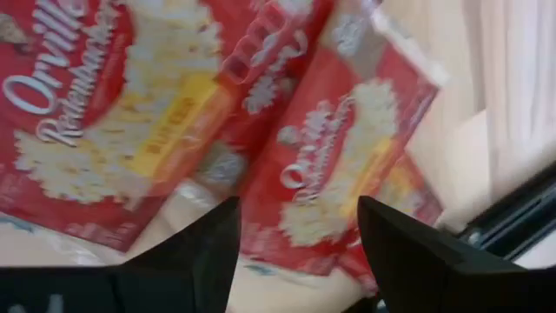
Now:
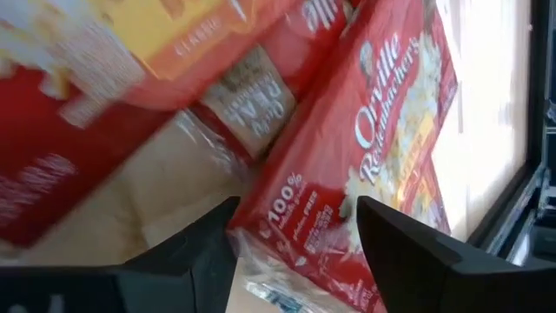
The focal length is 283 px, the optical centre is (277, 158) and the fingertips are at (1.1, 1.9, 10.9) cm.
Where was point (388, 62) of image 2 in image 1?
[318, 122]
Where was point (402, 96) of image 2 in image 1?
[343, 136]
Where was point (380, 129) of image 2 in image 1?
[316, 169]
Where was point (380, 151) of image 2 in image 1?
[318, 183]
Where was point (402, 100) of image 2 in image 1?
[343, 139]
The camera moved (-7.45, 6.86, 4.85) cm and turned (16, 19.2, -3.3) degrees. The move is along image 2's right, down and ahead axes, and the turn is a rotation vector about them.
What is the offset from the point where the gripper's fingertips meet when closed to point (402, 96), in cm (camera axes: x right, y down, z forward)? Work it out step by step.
In image 1: (343, 136)
Lens distortion: small
With the camera's turn undone = (343, 136) rotated by (-16, -19.2, 3.3) degrees = (245, 217)
Shift in x = 245 - 402 = -157 px
Pixels from centre = 245 - 277 = -32 px
Depth = (focal length * move right - pixels from centre * move ahead) / shift = (283 * (-7.45) - (-32) * 4.85) / (-157) = (-2108.35 - (-155.2)) / (-157) = -1953.15 / (-157) = 12.4 cm
Right of the camera = (x - centre x) * depth / focal length = (402 - 277) * 12.4 / 283 = 5.5 cm
Down from the camera = (y - centre y) * depth / focal length = (96 - 158) * 12.4 / 283 = -2.7 cm
Offset = (right, down, depth) - fingertips = (5.5, -2.7, 12.4) - (1.1, 1.9, 10.9) = (4.4, -4.6, 1.5) cm
Is that point where the fingertips would close? no
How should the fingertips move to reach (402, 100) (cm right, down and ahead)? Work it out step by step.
In image 1: (343, 139)
Lens distortion: small
With the camera's turn undone = (343, 139) rotated by (-16, -19.2, 3.3) degrees = (245, 220)
Shift in x = 245 - 402 = -157 px
Pixels from centre = 245 - 277 = -32 px
Depth = (focal length * move right - pixels from centre * move ahead) / shift = (283 * (-7.45) - (-32) * 4.85) / (-157) = (-2108.35 - (-155.2)) / (-157) = -1953.15 / (-157) = 12.4 cm
Right of the camera = (x - centre x) * depth / focal length = (402 - 277) * 12.4 / 283 = 5.5 cm
Down from the camera = (y - centre y) * depth / focal length = (100 - 158) * 12.4 / 283 = -2.5 cm
Offset = (right, down, depth) - fingertips = (5.5, -2.5, 12.4) - (1.1, 1.9, 10.9) = (4.4, -4.4, 1.5) cm
Is that point where the fingertips would close? no
